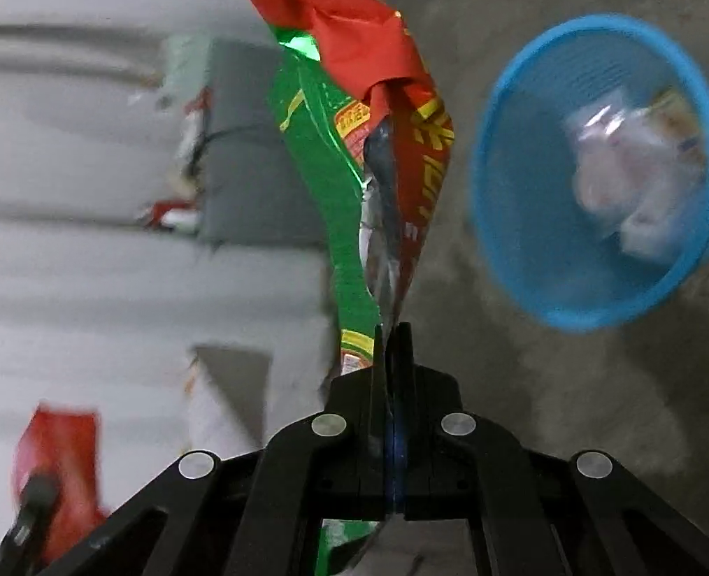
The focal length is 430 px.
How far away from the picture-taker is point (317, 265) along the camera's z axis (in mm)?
1324

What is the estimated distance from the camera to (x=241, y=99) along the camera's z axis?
1.045 m

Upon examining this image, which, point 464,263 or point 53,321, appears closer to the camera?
point 464,263

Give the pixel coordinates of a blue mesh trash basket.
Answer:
(701,111)

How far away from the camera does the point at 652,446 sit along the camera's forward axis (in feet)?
1.379

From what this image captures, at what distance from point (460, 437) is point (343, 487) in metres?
0.024

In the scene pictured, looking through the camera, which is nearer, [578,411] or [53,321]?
[578,411]

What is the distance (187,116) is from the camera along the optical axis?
1.106 metres

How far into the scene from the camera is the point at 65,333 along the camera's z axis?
1.031m

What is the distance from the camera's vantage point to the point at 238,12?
101.1 cm

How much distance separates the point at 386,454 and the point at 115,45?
150.4 cm

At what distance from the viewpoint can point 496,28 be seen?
61.9 centimetres

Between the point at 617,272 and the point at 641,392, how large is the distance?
0.691 ft

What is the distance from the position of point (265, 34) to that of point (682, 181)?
1.151 m

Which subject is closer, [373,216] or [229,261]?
[373,216]

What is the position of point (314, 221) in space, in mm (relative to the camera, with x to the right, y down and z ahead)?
(-112, -184, 1187)

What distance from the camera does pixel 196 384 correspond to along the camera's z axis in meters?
0.590

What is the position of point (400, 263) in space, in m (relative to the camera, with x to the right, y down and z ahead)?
(0.010, -0.005, 0.094)
